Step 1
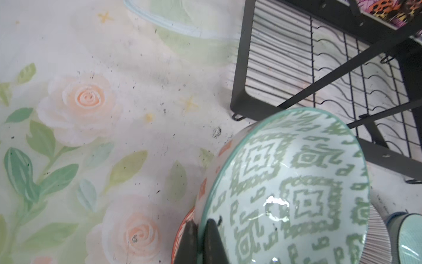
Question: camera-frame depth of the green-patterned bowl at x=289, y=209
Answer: 150 millimeters

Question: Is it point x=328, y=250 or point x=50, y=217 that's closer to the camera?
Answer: point x=328, y=250

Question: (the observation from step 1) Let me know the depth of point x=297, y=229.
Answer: 150 millimeters

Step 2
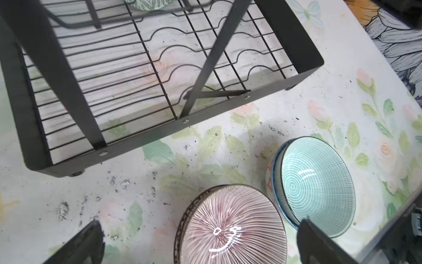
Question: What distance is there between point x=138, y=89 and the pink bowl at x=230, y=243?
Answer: 228 millimeters

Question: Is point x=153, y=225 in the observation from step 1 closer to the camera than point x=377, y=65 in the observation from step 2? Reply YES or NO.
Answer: YES

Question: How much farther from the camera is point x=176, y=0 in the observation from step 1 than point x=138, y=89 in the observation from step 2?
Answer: 66 millimeters

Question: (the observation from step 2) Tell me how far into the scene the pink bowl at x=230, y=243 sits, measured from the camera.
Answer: 238 millimeters

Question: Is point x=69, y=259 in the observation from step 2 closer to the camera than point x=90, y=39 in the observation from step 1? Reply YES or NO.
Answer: YES

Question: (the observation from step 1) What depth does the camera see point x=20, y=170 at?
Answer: 212 millimeters

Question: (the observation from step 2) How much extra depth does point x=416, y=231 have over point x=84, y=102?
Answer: 248 millimeters

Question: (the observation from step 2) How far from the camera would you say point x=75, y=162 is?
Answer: 188 millimeters

